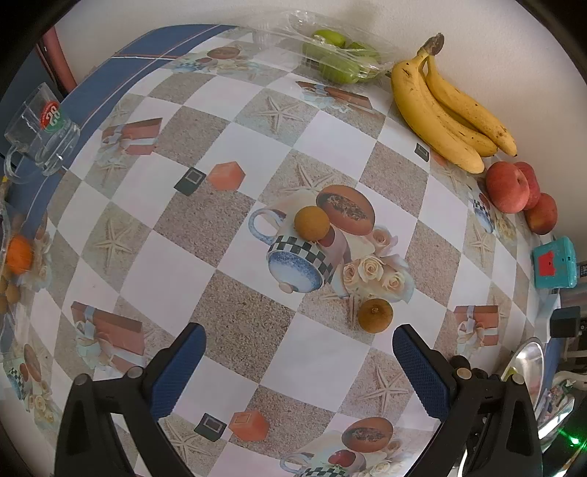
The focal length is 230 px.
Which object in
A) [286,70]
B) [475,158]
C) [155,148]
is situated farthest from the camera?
[286,70]

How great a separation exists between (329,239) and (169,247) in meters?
0.13

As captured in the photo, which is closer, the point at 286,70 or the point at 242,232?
the point at 242,232

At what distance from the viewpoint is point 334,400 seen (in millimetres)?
151

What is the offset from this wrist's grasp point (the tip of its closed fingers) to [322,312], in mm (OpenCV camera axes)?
(19, 6, 34)

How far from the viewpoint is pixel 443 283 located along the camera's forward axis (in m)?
0.18

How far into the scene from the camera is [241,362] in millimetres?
148

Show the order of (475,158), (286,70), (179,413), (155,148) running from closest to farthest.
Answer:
(179,413)
(155,148)
(475,158)
(286,70)

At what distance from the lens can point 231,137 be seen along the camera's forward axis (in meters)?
0.18

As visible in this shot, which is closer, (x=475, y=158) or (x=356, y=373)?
(x=356, y=373)

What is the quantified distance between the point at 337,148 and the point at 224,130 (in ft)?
0.36

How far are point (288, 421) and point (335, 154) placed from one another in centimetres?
23.3

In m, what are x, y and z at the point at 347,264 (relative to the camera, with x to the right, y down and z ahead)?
(0.040, 0.005, 0.175)

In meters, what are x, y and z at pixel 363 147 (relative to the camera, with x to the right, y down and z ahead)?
(0.066, -0.110, 0.198)

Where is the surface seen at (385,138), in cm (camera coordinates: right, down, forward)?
(9.5, -12.9, 20.6)

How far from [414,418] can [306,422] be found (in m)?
0.11

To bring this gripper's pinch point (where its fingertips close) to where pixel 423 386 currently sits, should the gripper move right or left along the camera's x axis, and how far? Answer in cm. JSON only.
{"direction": "right", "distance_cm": 5.2}

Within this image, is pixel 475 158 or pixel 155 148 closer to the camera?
pixel 155 148

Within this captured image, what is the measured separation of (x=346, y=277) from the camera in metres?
0.17

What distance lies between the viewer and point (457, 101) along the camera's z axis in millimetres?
181

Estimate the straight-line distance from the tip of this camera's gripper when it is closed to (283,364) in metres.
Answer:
0.05

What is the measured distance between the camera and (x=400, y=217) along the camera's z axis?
189 millimetres

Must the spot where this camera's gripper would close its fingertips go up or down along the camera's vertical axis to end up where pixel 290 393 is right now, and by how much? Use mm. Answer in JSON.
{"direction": "down", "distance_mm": 67}

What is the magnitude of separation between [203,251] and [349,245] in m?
0.11

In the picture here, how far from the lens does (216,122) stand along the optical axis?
0.596 feet

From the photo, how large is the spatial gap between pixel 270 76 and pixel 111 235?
0.807ft

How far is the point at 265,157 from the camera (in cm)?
18.2
